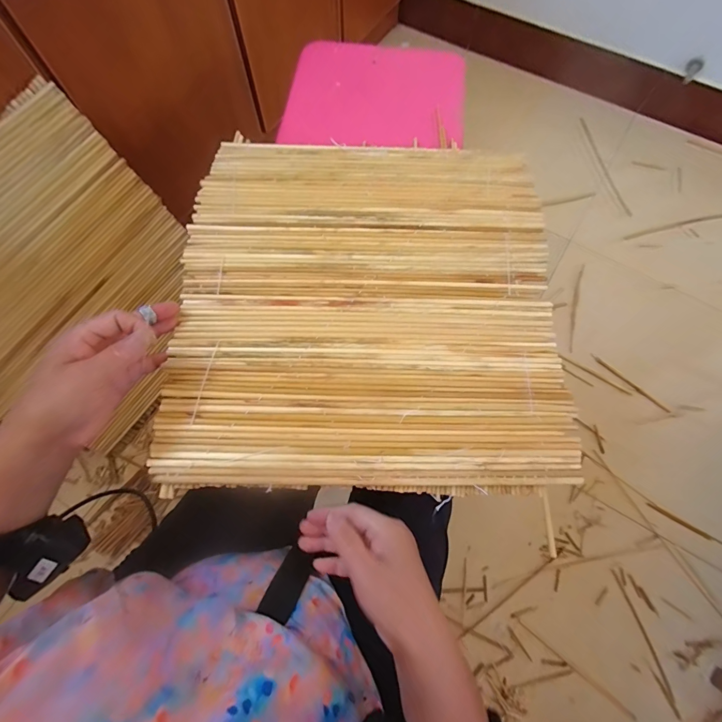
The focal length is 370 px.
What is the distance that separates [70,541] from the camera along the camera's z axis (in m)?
0.308

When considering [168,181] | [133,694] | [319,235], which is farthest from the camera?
[168,181]

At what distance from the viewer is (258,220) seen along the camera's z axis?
44.5 cm

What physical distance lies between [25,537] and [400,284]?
40.2cm

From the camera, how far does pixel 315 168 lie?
1.561 feet

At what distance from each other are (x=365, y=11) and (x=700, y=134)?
3.354ft

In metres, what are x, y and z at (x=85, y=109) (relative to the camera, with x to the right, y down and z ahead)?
(-0.468, -0.426, 0.635)

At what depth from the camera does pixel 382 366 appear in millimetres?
375

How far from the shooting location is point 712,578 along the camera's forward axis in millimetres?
726

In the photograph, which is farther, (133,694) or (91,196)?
(91,196)

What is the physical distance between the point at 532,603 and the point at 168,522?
0.673 metres

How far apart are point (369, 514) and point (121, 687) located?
187 mm

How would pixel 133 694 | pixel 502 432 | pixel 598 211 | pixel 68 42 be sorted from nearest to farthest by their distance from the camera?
pixel 133 694
pixel 502 432
pixel 68 42
pixel 598 211

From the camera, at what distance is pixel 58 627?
9.51 inches

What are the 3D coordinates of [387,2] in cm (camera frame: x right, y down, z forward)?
(8.0, -110.1, 115.1)

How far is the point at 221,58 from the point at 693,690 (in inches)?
58.60

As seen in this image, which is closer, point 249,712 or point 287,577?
point 249,712

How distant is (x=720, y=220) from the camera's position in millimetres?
1009

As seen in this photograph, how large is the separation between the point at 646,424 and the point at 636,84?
99.0 centimetres

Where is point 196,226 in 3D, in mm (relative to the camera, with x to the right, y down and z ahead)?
(-193, -158, 440)

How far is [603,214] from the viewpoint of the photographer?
3.298 feet

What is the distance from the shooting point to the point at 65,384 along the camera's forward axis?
0.280m

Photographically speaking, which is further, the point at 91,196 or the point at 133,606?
the point at 91,196
